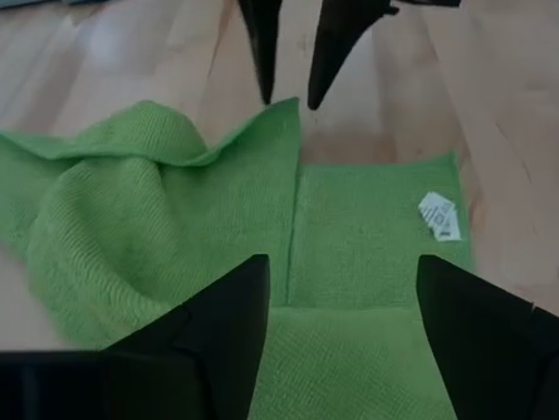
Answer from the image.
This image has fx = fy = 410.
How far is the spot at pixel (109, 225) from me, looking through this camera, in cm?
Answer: It's 23 cm away.
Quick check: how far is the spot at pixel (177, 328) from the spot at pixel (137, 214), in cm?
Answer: ~19 cm
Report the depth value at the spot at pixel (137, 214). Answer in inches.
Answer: About 9 in from the camera.
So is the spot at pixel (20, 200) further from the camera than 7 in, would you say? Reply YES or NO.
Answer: YES
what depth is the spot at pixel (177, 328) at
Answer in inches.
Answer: Approximately 3 in.
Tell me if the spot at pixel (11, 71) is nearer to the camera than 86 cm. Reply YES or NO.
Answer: YES
